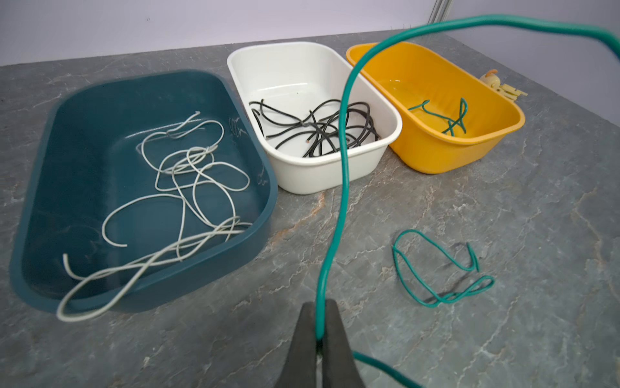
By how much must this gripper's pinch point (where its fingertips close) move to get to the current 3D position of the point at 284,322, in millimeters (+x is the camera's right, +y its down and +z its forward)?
(-23, 50, 85)

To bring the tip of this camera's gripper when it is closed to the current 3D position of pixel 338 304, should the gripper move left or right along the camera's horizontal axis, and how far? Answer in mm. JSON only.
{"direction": "right", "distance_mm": 22}

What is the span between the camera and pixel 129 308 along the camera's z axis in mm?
149

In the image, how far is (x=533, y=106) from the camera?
428 millimetres

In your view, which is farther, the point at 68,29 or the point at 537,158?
the point at 68,29

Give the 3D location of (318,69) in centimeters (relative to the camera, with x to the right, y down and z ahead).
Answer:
(0.8, -19.2, 37.0)

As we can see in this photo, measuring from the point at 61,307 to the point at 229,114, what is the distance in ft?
0.697

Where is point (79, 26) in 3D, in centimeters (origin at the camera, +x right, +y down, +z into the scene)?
(-42.7, -27.8, 39.6)

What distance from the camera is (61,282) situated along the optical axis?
14.4 centimetres

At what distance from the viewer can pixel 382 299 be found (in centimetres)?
19.5

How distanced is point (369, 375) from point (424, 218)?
15.7 centimetres

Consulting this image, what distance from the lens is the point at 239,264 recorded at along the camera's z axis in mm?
187

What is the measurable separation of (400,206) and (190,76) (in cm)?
29.9

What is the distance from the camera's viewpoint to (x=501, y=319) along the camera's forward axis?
0.634ft

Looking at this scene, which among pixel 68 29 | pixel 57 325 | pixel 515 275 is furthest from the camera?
pixel 68 29

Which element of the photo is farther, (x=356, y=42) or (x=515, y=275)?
(x=356, y=42)

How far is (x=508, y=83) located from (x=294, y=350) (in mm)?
662

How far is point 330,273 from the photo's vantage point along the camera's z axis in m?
0.205

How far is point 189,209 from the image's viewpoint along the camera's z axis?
228 mm

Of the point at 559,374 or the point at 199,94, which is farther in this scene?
the point at 199,94

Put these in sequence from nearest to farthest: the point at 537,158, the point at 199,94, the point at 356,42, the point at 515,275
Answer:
the point at 515,275 → the point at 199,94 → the point at 537,158 → the point at 356,42

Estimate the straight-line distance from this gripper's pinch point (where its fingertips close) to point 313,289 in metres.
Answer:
0.106

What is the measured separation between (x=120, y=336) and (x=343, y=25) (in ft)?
2.360

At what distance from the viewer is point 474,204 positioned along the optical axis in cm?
26.8

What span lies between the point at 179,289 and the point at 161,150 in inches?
7.27

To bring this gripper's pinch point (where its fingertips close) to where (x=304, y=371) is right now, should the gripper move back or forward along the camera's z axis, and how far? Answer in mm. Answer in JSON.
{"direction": "back", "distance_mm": 35}

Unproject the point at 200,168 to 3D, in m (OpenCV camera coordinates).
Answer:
(-0.133, -0.024, 0.256)
